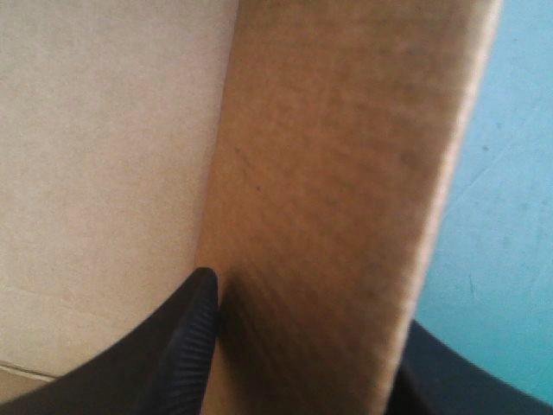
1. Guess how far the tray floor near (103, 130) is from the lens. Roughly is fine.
~16 cm
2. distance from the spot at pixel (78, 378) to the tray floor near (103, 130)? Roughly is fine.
~11 cm
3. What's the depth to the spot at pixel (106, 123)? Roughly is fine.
~16 cm
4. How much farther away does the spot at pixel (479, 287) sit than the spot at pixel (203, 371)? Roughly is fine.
~6 cm
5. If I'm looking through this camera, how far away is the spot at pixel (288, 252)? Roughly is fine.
~9 cm
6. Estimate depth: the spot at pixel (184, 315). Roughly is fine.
~9 cm
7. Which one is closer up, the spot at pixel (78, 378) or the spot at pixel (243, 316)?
the spot at pixel (78, 378)
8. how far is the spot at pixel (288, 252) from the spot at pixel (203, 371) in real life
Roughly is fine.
~4 cm
